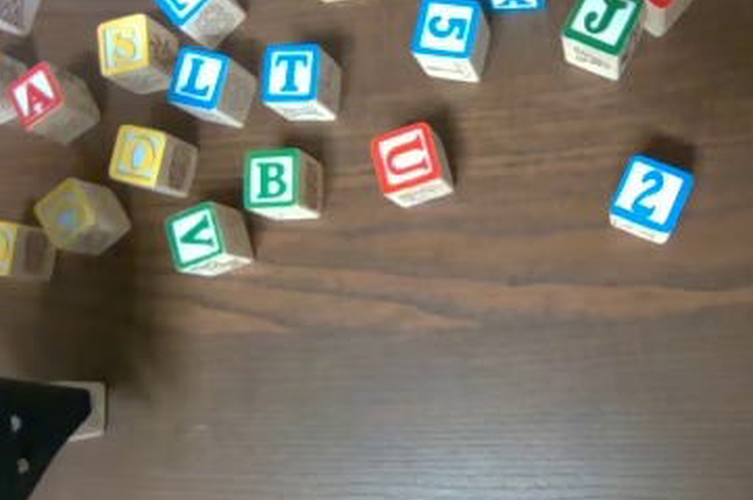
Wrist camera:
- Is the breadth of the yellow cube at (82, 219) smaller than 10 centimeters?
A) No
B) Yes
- B
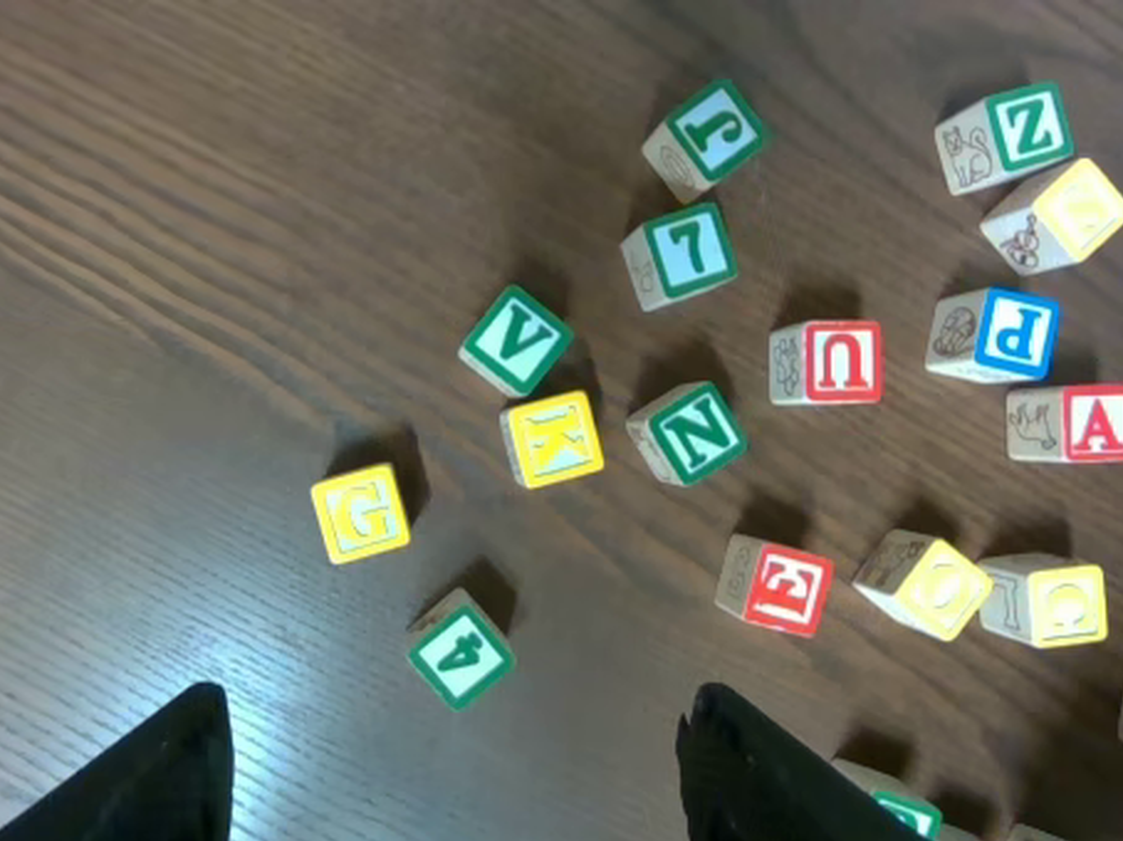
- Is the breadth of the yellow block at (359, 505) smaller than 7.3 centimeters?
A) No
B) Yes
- B
